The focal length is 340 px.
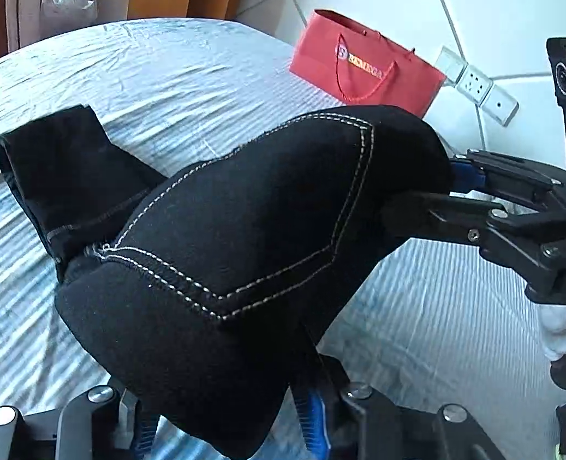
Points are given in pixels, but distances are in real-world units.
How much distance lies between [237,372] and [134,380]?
1.03 inches

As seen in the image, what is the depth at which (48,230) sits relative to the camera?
0.754ft

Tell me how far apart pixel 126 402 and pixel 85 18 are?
1.544 meters

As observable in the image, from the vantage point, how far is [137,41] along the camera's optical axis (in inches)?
22.36

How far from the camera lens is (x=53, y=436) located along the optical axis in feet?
0.168

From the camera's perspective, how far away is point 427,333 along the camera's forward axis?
33.5 cm

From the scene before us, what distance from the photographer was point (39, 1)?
901mm

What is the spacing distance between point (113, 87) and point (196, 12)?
0.652 metres

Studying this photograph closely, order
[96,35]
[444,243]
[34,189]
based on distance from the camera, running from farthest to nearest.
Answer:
[96,35] > [444,243] > [34,189]

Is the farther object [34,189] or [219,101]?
[219,101]

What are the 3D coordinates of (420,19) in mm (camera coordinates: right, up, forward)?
(381, 539, 698)

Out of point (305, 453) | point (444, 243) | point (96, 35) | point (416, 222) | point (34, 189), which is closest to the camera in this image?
point (416, 222)

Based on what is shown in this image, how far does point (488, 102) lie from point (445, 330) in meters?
0.677

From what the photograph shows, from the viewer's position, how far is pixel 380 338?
311 millimetres

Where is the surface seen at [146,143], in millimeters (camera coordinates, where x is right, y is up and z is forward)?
(-163, 107, 374)

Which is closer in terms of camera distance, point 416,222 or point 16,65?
point 416,222

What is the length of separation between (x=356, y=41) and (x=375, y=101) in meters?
0.106

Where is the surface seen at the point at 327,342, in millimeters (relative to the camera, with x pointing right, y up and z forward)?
(42, -99, 289)

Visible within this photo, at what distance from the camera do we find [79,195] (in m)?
0.261

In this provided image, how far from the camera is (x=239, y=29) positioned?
0.758 meters

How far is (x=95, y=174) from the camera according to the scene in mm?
281

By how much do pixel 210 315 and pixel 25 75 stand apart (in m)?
0.593

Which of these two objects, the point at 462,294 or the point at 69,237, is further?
the point at 462,294
